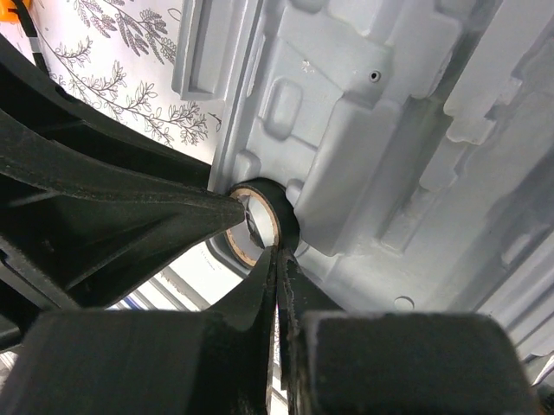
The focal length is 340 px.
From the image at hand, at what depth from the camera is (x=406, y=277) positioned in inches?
5.55

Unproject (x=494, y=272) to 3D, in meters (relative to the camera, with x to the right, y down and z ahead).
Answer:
(0.075, 0.021, 0.117)

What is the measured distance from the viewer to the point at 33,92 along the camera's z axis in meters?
0.107

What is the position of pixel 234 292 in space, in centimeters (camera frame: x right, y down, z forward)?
(-1.2, 2.2, 9.2)

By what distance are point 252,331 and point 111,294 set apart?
122mm

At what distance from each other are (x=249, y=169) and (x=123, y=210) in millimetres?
55

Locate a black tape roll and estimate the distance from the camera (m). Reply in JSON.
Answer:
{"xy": [286, 214], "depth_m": 0.144}

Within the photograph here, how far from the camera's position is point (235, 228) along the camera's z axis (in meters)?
0.166

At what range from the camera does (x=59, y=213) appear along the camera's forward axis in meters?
0.112

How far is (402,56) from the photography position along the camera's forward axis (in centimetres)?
10.5

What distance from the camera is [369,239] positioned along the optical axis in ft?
0.457

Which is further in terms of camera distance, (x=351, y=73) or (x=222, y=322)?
(x=351, y=73)

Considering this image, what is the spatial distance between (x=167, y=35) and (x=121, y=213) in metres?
0.100

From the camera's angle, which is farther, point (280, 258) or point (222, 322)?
point (280, 258)

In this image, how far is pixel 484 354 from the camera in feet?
0.102

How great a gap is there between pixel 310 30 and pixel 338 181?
0.055 metres

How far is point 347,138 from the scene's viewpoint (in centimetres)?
12.2

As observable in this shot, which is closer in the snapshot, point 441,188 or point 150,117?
point 441,188
